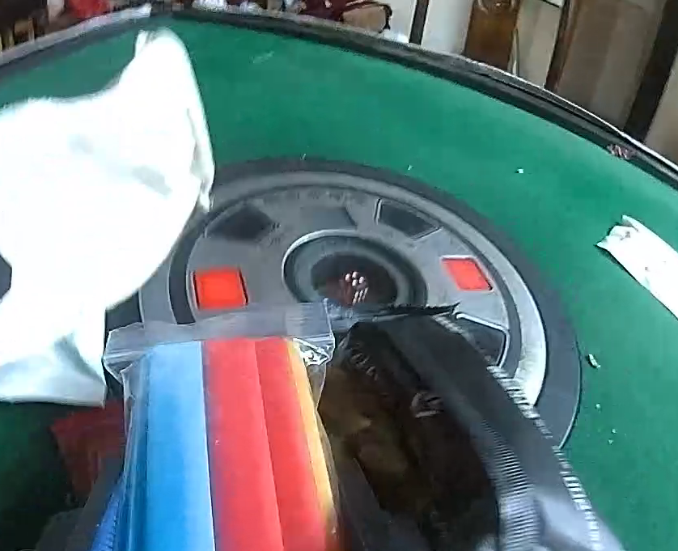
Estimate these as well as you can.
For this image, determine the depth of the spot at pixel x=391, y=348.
15.2 cm.
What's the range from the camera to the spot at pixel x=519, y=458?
11.2 cm.
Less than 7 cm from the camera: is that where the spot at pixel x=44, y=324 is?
No.
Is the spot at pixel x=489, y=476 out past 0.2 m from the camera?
No.
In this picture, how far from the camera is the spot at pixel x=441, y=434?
12.3 cm.
